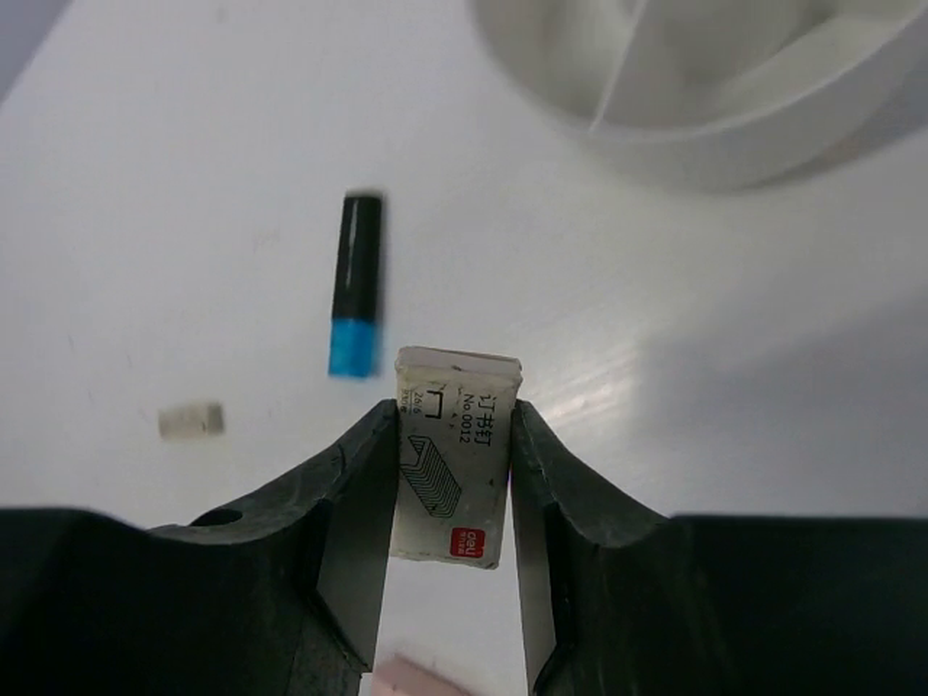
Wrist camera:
How far forward until the jaws are level with the blue-ended black marker at x=353, y=348? About 4.7 inches.
Looking at the image, how far left or right of the fingertips is the blue-ended black marker at x=353, y=348? Left by 2.5 inches.
